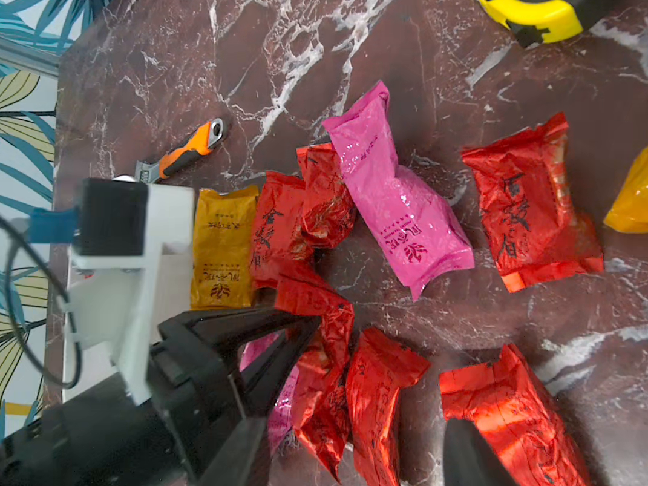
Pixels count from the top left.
depth to the red tea bag located at (322, 310): 27.8 cm
depth to the surface at (91, 221): 17.7 cm
depth to the surface at (503, 261): 22.5 cm
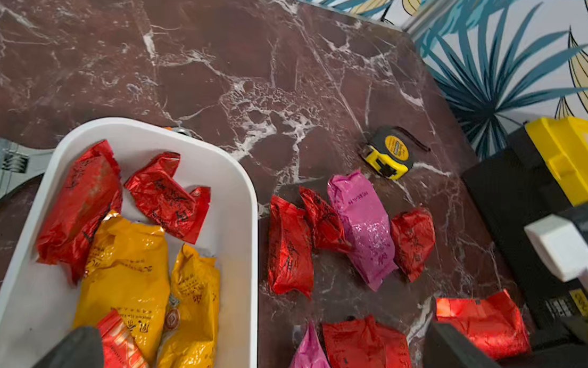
depth to the surface at (300, 0): 68.8 cm
depth to the surface at (474, 313): 28.0 cm
depth to the storage box located at (253, 239): 30.1 cm
